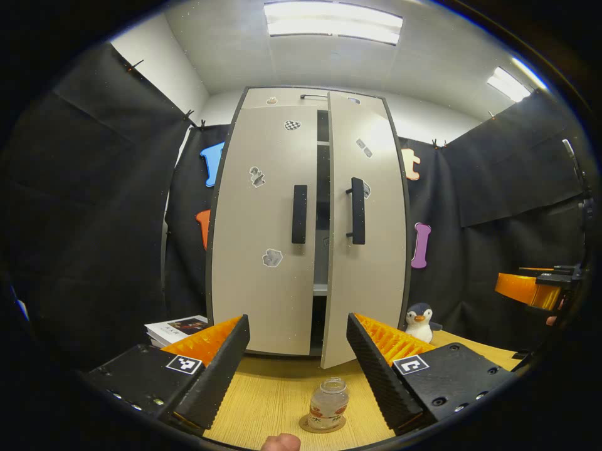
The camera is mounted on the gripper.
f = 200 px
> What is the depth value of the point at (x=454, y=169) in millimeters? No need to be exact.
1063
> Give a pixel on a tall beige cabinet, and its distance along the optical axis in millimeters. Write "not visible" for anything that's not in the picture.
(x=257, y=219), 471 mm
